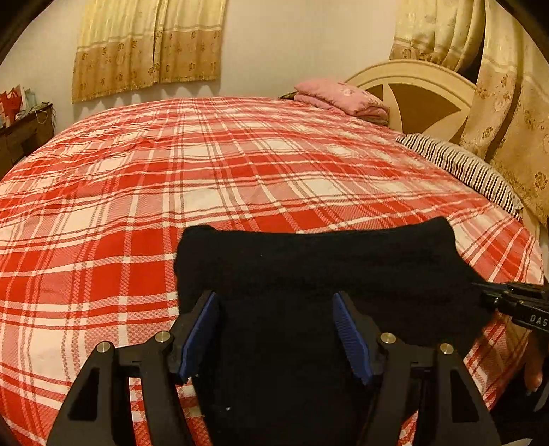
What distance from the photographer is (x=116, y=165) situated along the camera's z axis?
0.956 ft

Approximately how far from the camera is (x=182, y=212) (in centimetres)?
21.9

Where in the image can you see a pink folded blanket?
(341,100)

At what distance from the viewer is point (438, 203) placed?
13.34 inches

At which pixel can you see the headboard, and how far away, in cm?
[423, 89], 89.9 cm

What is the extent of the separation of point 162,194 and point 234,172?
0.360 feet

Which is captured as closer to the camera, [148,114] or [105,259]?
[105,259]

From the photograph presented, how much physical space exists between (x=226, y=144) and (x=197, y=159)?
0.313 feet

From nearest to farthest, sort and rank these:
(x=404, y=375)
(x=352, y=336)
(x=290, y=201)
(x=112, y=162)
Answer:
(x=404, y=375) → (x=352, y=336) → (x=290, y=201) → (x=112, y=162)

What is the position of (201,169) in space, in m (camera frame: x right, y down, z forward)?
(-0.108, -0.080, 0.304)

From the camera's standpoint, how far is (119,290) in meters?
0.13

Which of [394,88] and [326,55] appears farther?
[326,55]

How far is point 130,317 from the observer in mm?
117

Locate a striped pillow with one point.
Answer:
(461, 167)

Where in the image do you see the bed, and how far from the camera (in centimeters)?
(166, 177), 27.2 centimeters

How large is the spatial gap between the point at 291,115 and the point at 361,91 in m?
0.68

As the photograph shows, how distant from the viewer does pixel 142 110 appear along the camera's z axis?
73.4 centimetres

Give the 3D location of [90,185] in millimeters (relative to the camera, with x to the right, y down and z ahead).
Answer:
(-279, -63, 238)

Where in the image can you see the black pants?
(317, 276)

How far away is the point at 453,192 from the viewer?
0.43m

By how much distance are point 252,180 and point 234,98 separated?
3.494ft

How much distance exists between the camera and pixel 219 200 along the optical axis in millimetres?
247
